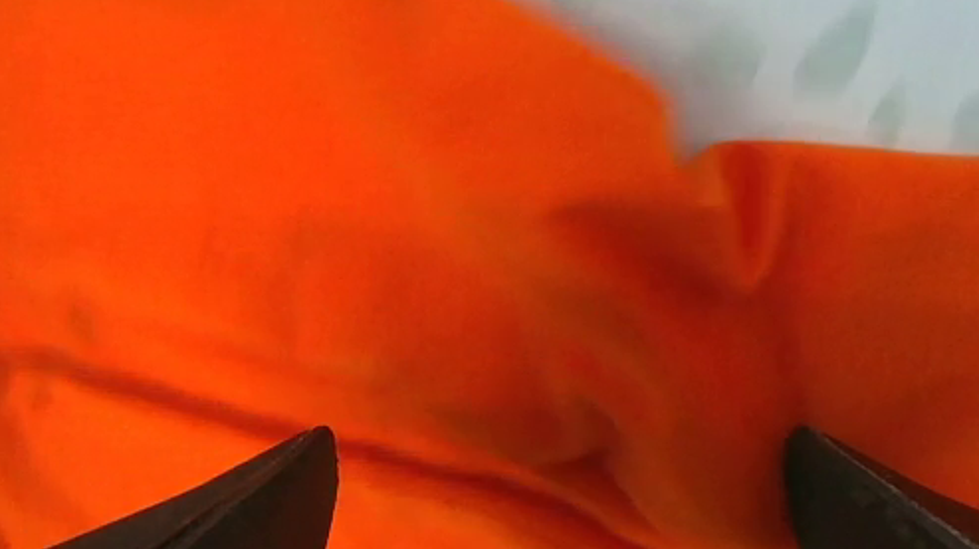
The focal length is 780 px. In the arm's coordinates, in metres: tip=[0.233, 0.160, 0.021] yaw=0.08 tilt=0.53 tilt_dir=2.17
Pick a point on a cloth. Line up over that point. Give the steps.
Cloth: at (571, 324)
Going straight down, the gripper lands at: (569, 431)
Gap right in the picture ≈ 0.001 m
Gap up in the picture ≈ 0.024 m
Picture right, in the arm's axes = (cos(yaw), sin(yaw)) = (cos(0.08), sin(0.08)) = (0.997, 0.080)
Picture up, in the arm's axes = (-sin(yaw), cos(yaw)) = (-0.080, 0.997)
Move = gap right * picture right + gap up * picture up = 0.001 * (0.997, 0.080) + 0.024 * (-0.080, 0.997) = (-0.001, 0.024) m
New position = tip + move = (0.233, 0.160) + (-0.001, 0.024) = (0.232, 0.184) m
Distance to move = sqrt((-0.001)^2 + 0.024^2) = 0.024 m
Lined up before the move (within 0.02 m)? 0.024 >= 0.02, so no
